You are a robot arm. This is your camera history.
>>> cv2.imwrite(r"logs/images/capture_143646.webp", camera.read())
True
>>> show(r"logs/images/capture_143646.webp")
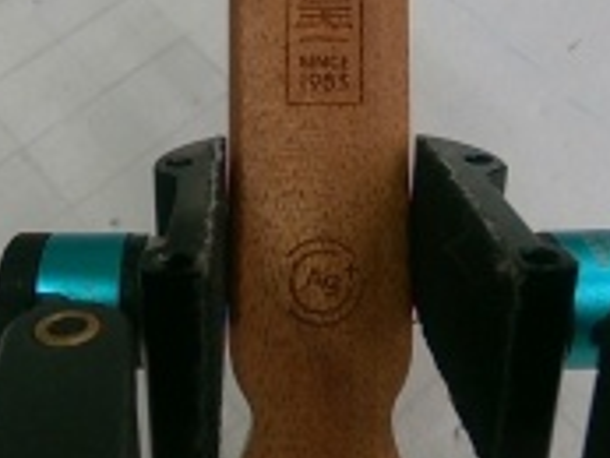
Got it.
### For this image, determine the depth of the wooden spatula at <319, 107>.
89 millimetres

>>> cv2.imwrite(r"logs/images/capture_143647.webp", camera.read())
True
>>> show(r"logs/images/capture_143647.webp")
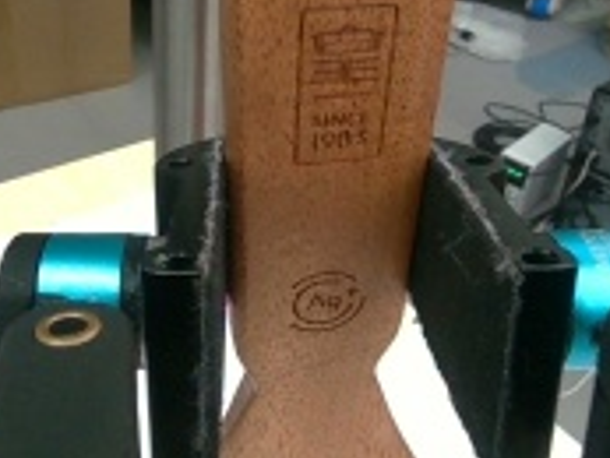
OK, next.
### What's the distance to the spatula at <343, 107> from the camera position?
86 millimetres

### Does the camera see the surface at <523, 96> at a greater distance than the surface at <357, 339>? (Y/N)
Y

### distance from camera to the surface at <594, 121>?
1625 millimetres

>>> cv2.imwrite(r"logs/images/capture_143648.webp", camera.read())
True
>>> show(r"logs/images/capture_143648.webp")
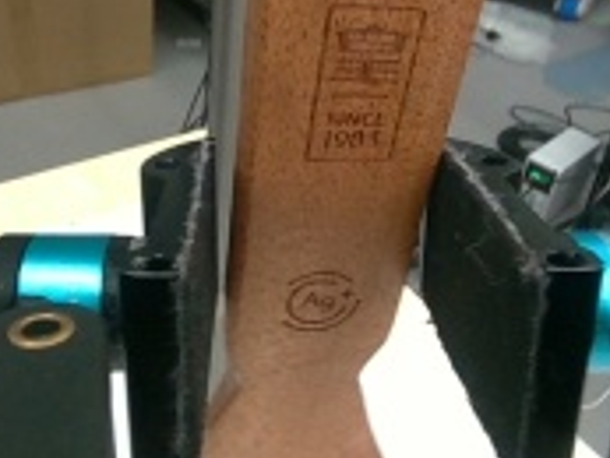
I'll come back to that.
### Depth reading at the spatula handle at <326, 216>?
94 millimetres

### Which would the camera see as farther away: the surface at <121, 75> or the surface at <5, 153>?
the surface at <121, 75>

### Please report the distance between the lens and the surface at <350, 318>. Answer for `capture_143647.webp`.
98 millimetres

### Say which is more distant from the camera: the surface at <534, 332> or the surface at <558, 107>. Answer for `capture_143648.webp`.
the surface at <558, 107>

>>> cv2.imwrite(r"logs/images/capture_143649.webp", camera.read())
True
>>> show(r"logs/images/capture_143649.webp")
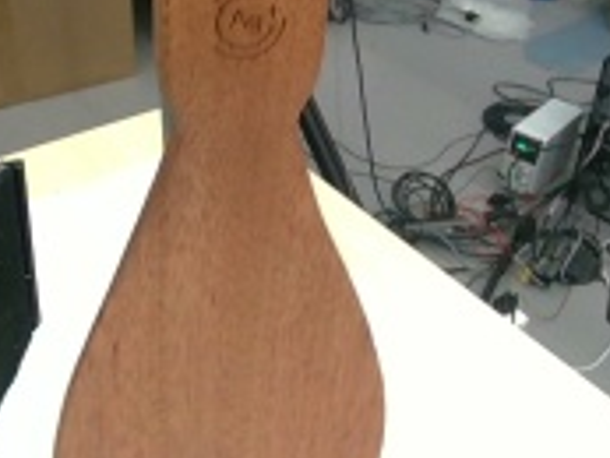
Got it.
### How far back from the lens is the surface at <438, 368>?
487 millimetres

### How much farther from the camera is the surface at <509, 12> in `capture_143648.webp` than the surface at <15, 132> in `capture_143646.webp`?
2576 millimetres

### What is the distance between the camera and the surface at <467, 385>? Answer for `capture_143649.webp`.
479 millimetres

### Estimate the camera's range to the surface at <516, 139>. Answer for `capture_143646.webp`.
181 millimetres

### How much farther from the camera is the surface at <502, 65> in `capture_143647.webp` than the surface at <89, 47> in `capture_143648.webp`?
522 millimetres

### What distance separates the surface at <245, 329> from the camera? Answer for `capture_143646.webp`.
92 millimetres

